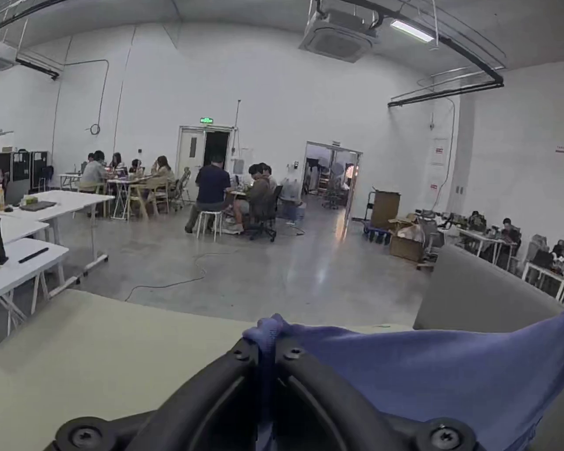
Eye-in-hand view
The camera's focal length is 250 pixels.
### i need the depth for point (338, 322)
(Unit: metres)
Around 2.147 metres

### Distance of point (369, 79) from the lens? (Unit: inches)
Around 254.7 inches

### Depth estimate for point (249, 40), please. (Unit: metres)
Around 5.687 metres

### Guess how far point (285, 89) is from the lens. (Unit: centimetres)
Around 623.9 centimetres

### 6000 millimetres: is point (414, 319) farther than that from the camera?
No

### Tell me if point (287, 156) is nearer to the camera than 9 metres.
Yes

